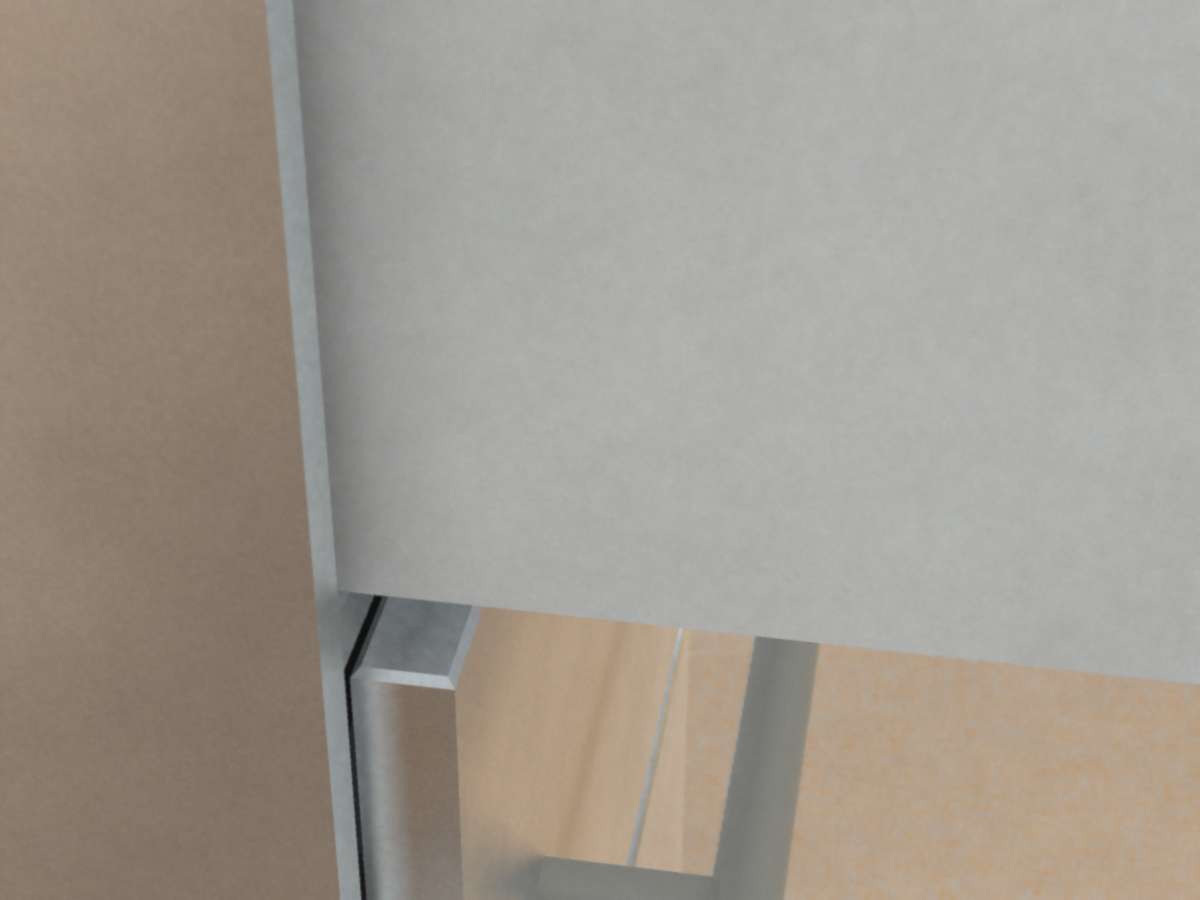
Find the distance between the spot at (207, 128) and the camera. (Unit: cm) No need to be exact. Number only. 21
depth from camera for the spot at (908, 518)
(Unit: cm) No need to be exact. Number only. 23
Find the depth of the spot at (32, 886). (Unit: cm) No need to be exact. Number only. 27
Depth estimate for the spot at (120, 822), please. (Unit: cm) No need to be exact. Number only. 26
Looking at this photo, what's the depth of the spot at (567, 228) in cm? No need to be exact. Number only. 22
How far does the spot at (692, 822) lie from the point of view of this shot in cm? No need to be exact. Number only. 194
